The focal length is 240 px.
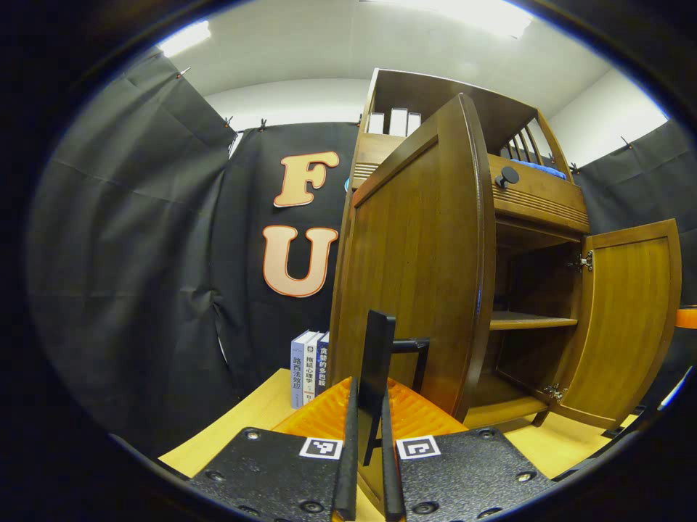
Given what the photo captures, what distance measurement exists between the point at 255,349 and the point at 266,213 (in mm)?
696

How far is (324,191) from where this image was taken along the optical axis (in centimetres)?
94.4

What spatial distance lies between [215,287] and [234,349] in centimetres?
32.5

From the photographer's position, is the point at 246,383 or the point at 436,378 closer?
the point at 436,378

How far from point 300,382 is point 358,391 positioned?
518 millimetres

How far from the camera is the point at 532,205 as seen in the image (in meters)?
0.348

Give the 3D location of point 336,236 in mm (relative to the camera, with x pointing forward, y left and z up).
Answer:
(918, 48, 110)

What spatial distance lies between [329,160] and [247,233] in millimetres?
520

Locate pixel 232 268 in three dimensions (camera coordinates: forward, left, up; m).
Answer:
(0.929, 0.508, -0.035)

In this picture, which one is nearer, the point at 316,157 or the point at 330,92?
the point at 316,157

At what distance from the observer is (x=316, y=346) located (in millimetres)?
536

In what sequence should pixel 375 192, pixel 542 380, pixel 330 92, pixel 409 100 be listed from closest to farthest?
pixel 375 192 < pixel 542 380 < pixel 409 100 < pixel 330 92

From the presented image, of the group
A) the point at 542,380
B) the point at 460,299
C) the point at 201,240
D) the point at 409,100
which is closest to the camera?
the point at 460,299

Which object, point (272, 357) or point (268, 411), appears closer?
point (268, 411)

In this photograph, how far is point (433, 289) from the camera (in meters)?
0.145

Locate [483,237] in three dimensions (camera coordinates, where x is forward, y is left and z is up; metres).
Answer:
(0.111, -0.073, 0.015)

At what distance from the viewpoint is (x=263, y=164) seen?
1.008 metres

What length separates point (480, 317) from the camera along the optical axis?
0.104 meters

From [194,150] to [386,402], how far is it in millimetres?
1181

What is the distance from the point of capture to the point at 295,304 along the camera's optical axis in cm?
91.4

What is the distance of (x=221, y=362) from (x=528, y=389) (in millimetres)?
1154

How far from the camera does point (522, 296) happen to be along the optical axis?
0.593m

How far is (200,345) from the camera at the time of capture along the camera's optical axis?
757 mm
